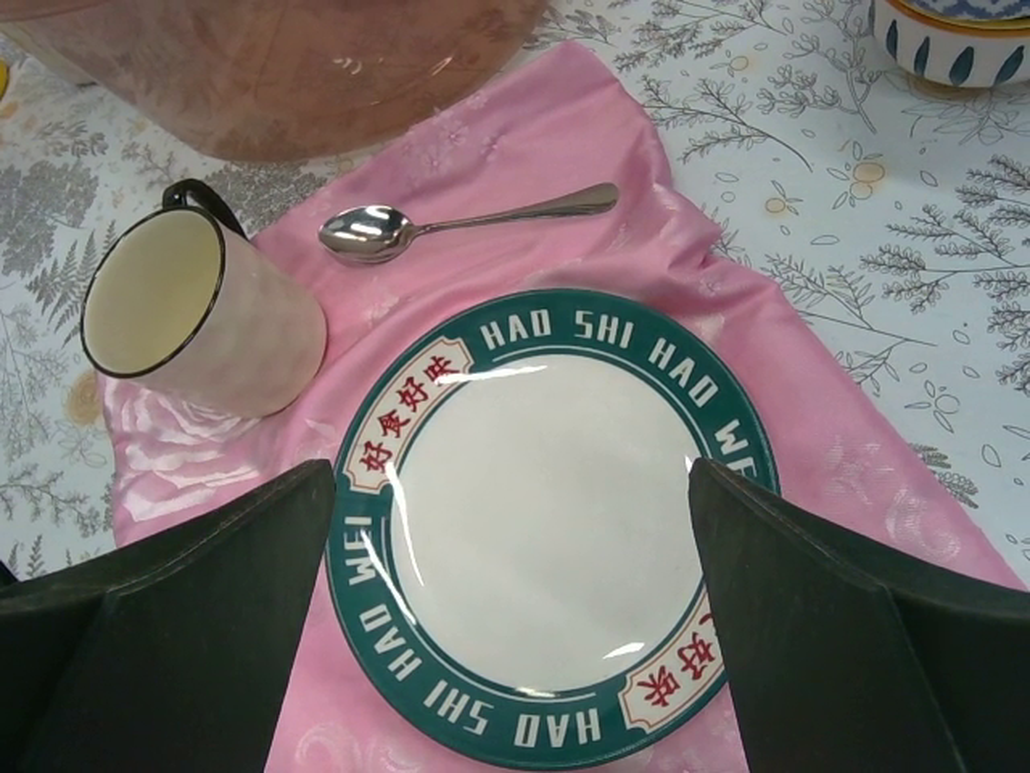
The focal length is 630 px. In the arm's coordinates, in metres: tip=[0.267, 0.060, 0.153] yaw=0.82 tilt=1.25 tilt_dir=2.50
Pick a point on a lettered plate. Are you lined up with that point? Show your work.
Lettered plate: pixel (520, 596)
Going straight down, the gripper lands at: (613, 544)
Offset right in the image ≈ -0.041 m
Offset up in the image ≈ -0.021 m
Image right, in the arm's axes = (cos(yaw), sin(yaw)) = (cos(0.82), sin(0.82)) = (0.682, 0.731)
Image up, in the arm's axes = (-sin(yaw), cos(yaw)) = (-0.731, 0.682)
Move = offset right × image right + offset up × image up = -0.041 × (0.682, 0.731) + (-0.021) × (-0.731, 0.682) = (-0.013, -0.044) m
New position = tip + move = (0.267, 0.060) + (-0.013, -0.044) = (0.254, 0.016) m
Distance to move = √((-0.013)² + (-0.044)²) = 0.046 m
Lined up (within 0.02 m)? 0.046 ≥ 0.02, so no
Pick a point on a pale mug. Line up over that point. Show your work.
Pale mug: pixel (158, 321)
Going straight down, the gripper lands at: (613, 544)
Offset right in the image ≈ -0.211 m
Offset up in the image ≈ 0.108 m
Image right, in the arm's axes = (cos(yaw), sin(yaw)) = (cos(0.82), sin(0.82)) = (0.682, 0.731)
Image up, in the arm's axes = (-sin(yaw), cos(yaw)) = (-0.731, 0.682)
Move = offset right × image right + offset up × image up = -0.211 × (0.682, 0.731) + 0.108 × (-0.731, 0.682) = (-0.223, -0.081) m
New position = tip + move = (0.267, 0.060) + (-0.223, -0.081) = (0.044, -0.021) m
Distance to move = √((-0.223)² + (-0.081)²) = 0.237 m
Lined up before the move (within 0.02 m)? 0.237 ≥ 0.02, so no
